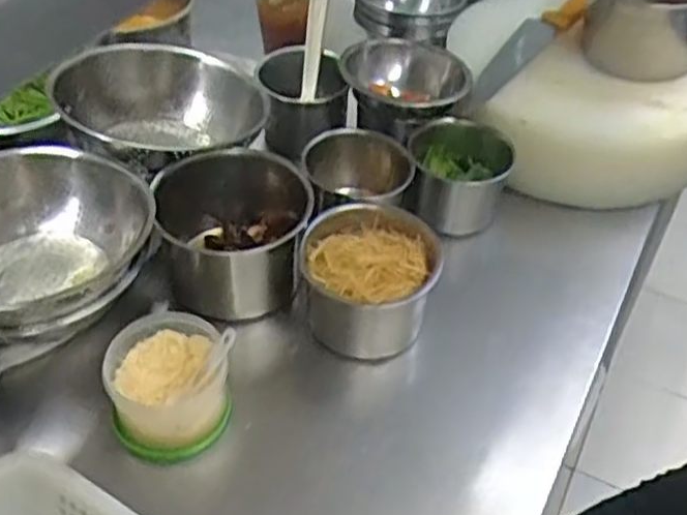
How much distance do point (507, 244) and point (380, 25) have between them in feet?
1.059

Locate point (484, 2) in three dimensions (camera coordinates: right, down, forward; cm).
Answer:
(18.6, -33.5, 102.8)

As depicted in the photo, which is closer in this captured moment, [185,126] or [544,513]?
[544,513]

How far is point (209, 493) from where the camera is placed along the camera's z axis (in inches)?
25.77

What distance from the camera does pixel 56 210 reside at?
0.764 m

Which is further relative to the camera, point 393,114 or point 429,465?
point 393,114

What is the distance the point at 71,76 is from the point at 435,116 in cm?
37.5

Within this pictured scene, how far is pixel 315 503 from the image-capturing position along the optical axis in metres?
0.646

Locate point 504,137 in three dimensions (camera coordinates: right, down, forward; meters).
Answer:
(0.170, -0.128, 0.826)

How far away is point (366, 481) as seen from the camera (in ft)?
2.182

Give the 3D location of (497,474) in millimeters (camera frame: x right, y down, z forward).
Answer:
(133, 188, 675)

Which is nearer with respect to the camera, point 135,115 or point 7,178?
point 7,178

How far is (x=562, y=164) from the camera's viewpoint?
2.868 ft

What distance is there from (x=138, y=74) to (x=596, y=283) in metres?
0.527

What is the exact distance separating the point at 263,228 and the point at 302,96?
17.5 cm

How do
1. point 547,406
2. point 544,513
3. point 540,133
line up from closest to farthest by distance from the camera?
point 544,513
point 547,406
point 540,133

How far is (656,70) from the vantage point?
91.6cm

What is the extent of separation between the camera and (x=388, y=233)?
74.5cm

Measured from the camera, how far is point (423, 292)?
701 mm

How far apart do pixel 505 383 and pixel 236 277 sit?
10.63 inches

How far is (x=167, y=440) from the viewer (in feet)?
2.093

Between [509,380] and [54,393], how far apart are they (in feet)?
1.367

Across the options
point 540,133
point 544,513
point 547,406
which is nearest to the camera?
point 544,513
